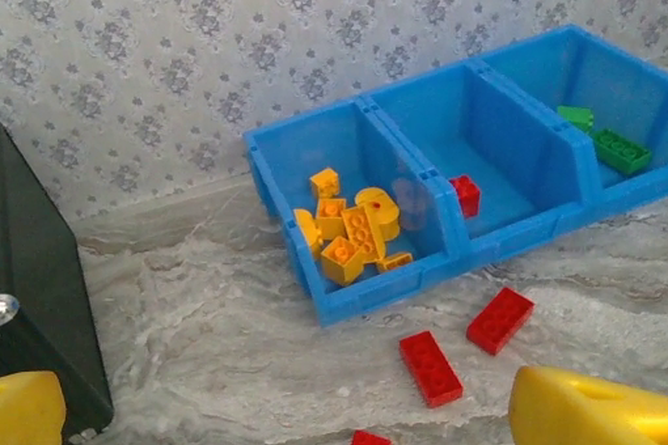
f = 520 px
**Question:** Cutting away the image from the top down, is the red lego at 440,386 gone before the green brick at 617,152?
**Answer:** No

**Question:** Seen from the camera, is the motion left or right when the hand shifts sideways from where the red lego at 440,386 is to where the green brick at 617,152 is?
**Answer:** Right

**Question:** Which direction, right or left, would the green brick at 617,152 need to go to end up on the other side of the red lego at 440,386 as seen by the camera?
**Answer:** Left

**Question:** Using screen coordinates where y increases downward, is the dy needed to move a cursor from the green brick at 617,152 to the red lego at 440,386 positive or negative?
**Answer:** Positive

